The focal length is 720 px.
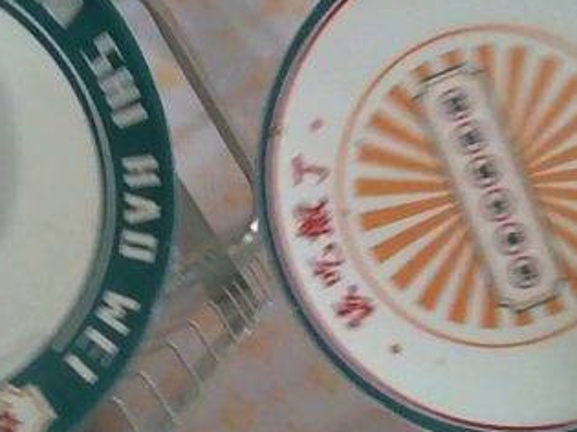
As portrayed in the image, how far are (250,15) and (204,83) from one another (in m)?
0.18

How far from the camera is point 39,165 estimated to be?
21.2cm

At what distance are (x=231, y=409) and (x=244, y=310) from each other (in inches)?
15.99

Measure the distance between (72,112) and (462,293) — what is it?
14.9 cm

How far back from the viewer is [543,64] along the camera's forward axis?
0.26 metres

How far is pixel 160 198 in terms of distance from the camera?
0.21m

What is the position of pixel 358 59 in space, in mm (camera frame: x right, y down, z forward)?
(24, -55, 261)

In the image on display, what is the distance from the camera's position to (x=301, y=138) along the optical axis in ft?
0.86

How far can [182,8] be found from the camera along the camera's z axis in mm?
620

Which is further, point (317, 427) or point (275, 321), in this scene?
point (275, 321)

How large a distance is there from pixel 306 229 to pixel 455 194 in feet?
0.18

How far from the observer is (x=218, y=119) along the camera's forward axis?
489 mm

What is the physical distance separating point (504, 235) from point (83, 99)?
0.15 metres

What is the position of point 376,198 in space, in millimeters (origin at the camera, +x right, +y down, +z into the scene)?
(32, -6, 265)

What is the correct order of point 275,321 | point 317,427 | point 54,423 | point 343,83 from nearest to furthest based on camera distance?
point 54,423
point 343,83
point 317,427
point 275,321

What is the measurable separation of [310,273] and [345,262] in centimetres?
1.3

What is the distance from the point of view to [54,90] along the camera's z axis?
0.21 metres

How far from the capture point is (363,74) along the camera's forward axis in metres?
0.26

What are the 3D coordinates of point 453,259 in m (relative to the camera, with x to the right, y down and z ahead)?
(0.060, 0.016, 0.265)

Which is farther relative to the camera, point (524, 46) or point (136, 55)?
point (524, 46)

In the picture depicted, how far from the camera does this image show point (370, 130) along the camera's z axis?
26.3cm

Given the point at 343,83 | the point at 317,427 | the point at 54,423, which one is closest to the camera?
the point at 54,423

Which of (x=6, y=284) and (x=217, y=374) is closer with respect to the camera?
(x=6, y=284)
